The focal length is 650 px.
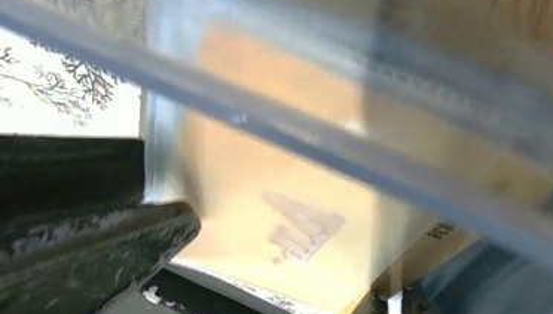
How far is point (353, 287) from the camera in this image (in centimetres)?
15.2

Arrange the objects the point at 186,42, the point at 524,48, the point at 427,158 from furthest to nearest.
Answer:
the point at 186,42 > the point at 427,158 > the point at 524,48

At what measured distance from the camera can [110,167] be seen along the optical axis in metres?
0.121

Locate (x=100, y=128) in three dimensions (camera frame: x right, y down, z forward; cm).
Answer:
(-4.5, -0.7, 18.1)

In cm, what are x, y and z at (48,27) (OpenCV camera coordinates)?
(-5.1, -2.9, 16.3)

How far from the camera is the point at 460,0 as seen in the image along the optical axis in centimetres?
9.3

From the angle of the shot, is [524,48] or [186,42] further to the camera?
[186,42]

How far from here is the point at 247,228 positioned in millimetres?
164

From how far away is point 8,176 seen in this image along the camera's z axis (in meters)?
0.108

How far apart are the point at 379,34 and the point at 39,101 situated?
117 mm

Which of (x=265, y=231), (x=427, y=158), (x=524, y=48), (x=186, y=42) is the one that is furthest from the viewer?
(x=265, y=231)

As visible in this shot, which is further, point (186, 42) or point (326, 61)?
point (186, 42)

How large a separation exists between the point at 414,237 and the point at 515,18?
5.2 centimetres

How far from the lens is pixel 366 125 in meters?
0.116

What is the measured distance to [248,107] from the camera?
133 mm

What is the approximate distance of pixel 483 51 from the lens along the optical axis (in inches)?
3.75

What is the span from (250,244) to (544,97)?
0.310 ft

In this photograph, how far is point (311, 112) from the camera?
0.123 m

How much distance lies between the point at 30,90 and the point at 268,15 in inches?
3.79

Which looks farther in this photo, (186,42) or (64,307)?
(186,42)

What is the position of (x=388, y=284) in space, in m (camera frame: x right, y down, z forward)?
(0.025, 0.029, 0.142)

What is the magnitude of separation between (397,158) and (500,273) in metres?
0.030
